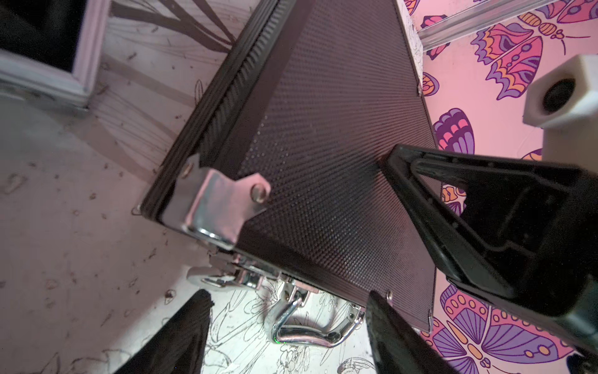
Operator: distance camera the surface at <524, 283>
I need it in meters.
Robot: 0.092
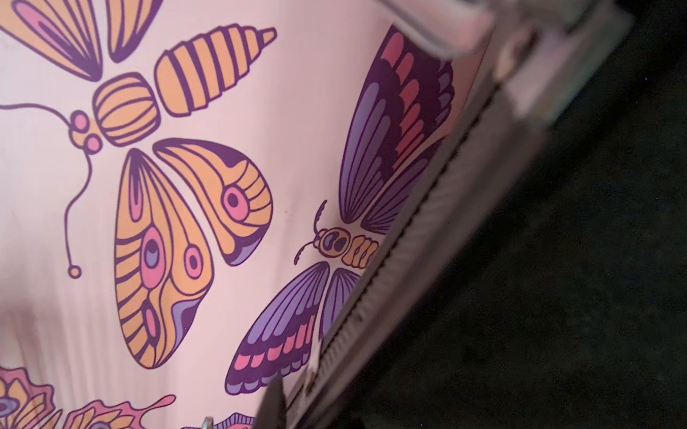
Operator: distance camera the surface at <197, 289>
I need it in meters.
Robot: 0.265
